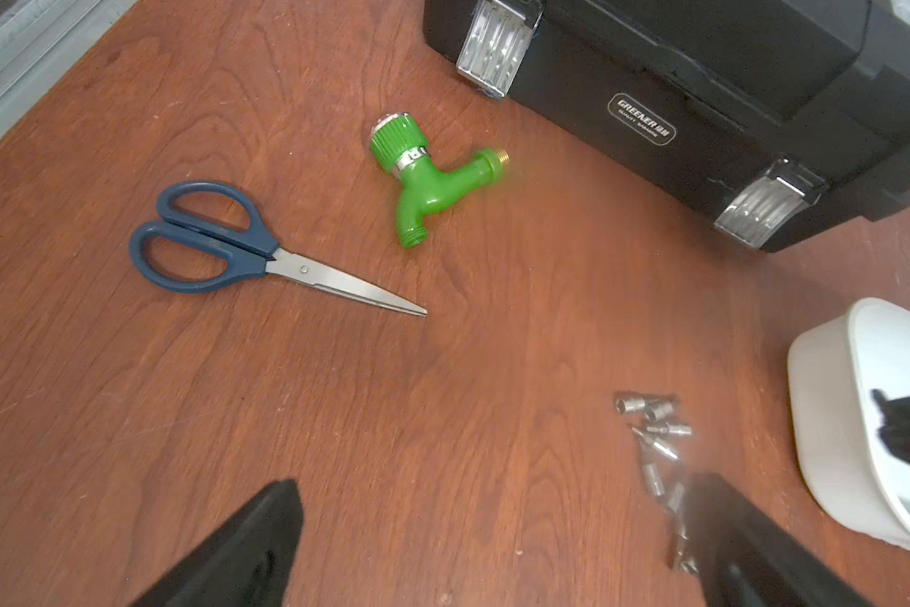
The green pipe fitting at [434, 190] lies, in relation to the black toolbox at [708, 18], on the left side of it in the image.
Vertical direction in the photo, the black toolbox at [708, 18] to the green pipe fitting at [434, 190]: down.
